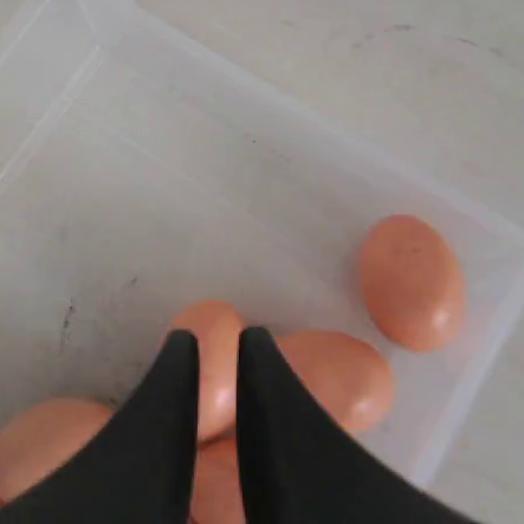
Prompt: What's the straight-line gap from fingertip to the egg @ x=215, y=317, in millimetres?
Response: 132 millimetres

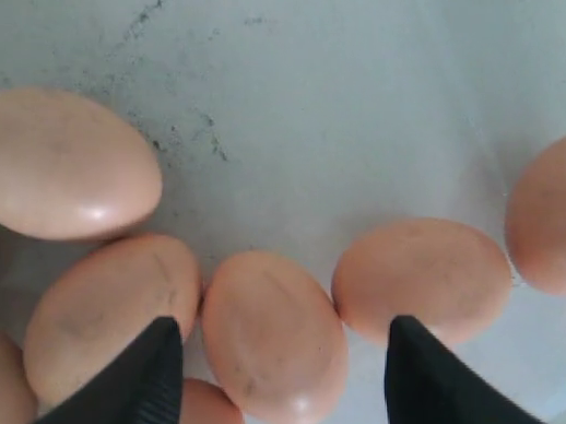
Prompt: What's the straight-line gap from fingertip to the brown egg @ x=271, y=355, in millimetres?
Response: 38 millimetres

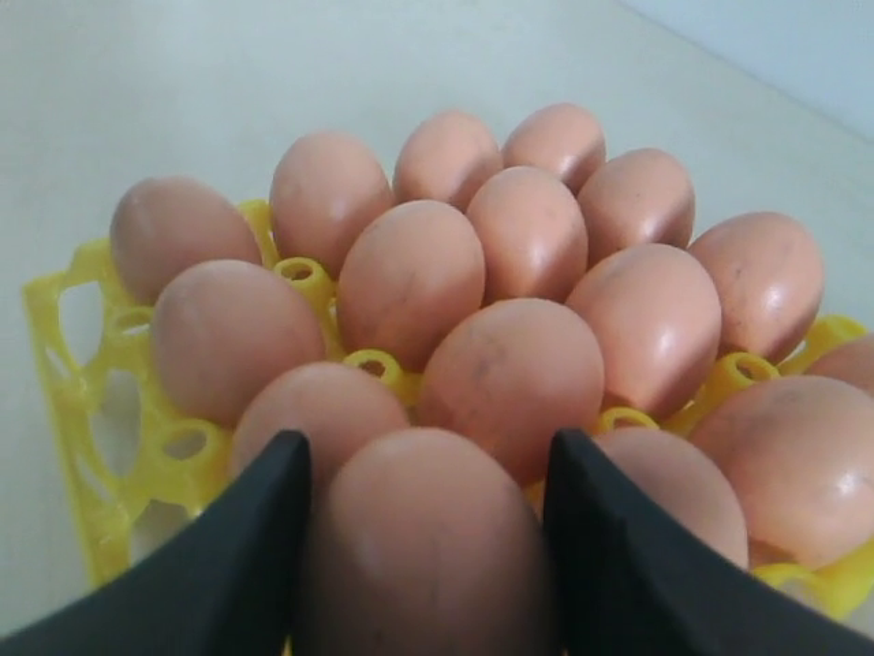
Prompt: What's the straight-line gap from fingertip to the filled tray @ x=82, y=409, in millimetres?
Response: 123 millimetres

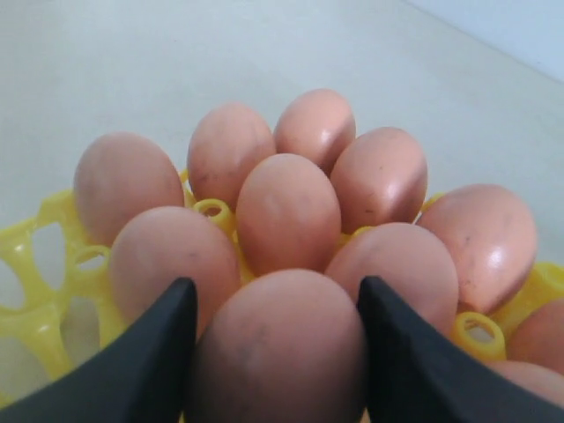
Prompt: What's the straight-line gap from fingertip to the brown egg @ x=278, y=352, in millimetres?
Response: 31 millimetres

